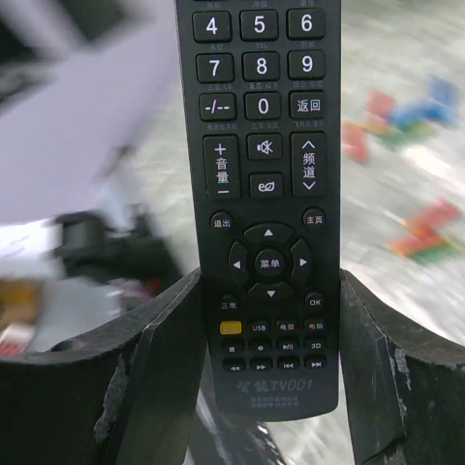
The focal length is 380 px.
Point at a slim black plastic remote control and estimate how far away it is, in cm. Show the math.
Location: (262, 60)
Edges: (195, 210), (339, 210)
Apparent size = 339 - 195 = 144 px
Real size ≈ 4.6 cm
Distance = focal length × real size / apparent size = 380 × 4.6 / 144 = 12.1 cm
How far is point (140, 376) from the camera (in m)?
0.08
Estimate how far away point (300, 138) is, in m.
0.12
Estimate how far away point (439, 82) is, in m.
0.37
